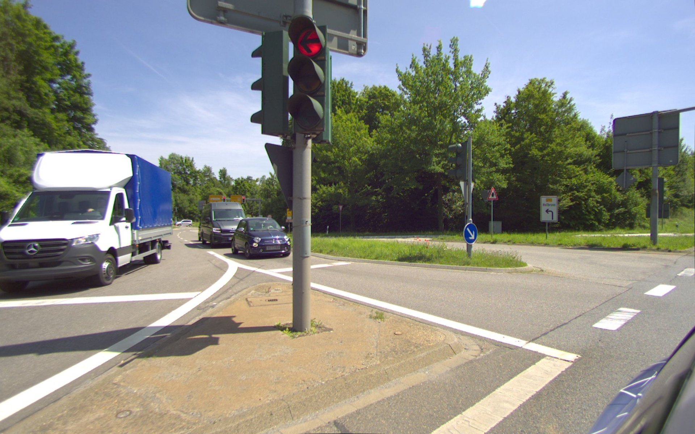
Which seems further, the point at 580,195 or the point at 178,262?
the point at 580,195

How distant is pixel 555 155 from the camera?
98.5 feet

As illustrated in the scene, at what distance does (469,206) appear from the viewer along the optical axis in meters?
33.5

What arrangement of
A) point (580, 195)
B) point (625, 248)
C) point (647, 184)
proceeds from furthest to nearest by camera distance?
1. point (647, 184)
2. point (580, 195)
3. point (625, 248)

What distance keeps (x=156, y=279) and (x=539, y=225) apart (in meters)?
33.5

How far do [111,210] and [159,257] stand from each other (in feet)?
18.4

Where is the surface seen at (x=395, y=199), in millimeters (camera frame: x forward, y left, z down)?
(39956, -5798, -1430)

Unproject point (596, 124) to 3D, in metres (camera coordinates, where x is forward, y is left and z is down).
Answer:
(39.46, -27.85, -9.37)

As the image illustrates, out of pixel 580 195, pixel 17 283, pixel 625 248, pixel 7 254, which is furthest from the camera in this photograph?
pixel 580 195

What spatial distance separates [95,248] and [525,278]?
9.23 m

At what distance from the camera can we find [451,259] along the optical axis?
10.2 meters

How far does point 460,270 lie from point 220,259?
8.37 meters

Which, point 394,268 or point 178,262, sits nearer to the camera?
point 394,268

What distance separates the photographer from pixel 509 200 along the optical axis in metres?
34.9

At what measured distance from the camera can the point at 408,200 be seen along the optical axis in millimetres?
39666

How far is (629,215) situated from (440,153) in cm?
2073

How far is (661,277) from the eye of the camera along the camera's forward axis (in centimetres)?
811

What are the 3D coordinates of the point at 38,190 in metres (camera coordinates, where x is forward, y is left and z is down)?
(8.29, 7.02, -0.50)

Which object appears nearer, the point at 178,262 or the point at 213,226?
the point at 178,262

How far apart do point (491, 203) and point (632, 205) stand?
13223mm

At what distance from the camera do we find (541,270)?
9.10 m

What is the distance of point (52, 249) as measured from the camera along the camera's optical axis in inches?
281

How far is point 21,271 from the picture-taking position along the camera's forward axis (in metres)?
6.79
